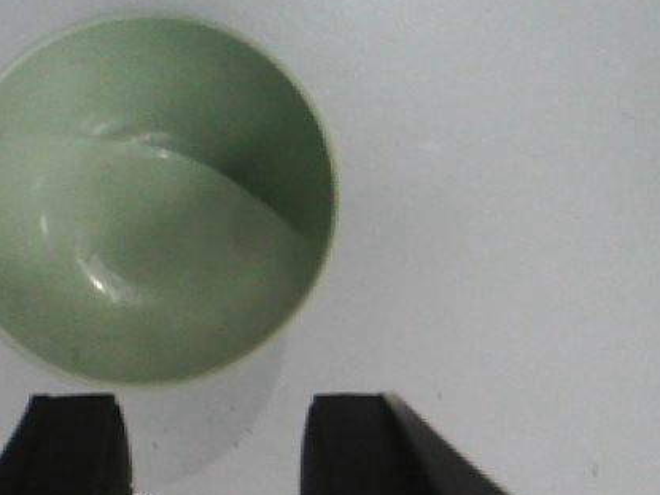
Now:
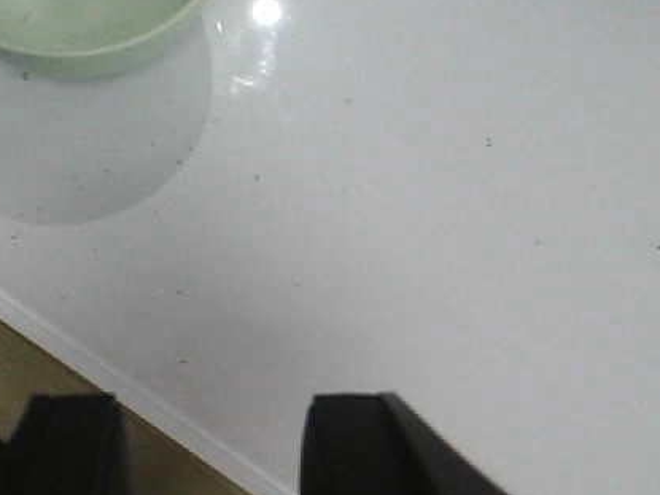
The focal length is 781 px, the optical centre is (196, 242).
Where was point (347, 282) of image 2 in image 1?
out of view
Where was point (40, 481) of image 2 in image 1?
on the gripper
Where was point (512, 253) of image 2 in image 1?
out of view
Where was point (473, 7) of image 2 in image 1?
[609, 295]
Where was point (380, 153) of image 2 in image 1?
hidden
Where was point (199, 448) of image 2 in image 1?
out of view
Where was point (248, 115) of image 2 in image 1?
hidden
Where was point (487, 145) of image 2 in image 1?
[597, 476]
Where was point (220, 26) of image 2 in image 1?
hidden
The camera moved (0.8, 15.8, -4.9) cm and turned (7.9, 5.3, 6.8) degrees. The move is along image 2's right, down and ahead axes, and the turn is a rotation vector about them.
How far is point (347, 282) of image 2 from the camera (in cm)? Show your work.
Same point in image 1: out of view, so can't triangulate
Depth ~ 33.2 cm
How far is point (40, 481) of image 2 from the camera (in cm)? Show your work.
Same point in image 1: it moves with the camera, so can't triangulate
Depth ~ 8.9 cm
